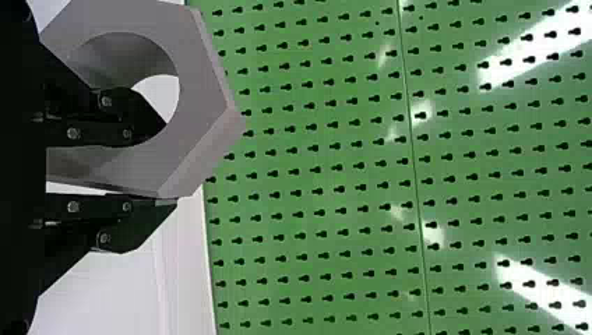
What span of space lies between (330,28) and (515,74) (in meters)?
0.429

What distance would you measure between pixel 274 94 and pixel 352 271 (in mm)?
446

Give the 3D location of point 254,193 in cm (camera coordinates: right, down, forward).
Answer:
(-9.9, 5.4, 70.4)

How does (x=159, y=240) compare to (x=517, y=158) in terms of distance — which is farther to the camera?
(x=517, y=158)

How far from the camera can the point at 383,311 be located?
0.673 metres

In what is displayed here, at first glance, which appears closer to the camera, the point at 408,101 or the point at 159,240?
the point at 159,240

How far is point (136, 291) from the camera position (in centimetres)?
47.4

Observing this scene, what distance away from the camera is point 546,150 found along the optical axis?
0.652m

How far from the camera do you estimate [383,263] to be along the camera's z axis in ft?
2.213

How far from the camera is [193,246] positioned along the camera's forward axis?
0.637 metres

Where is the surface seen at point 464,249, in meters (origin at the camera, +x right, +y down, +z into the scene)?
(0.368, 0.174, 0.660)

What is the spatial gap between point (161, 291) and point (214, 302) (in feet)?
0.743

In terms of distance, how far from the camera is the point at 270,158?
704 mm

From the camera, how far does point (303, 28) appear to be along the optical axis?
2.317 ft

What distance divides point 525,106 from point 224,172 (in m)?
0.697

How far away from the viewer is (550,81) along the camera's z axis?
2.162ft

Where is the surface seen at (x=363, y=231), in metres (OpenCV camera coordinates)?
(0.153, 0.141, 0.698)

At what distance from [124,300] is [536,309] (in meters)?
0.816

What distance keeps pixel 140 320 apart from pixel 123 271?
0.098 m

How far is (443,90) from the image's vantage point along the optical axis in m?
0.681

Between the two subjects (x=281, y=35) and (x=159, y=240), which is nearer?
(x=159, y=240)
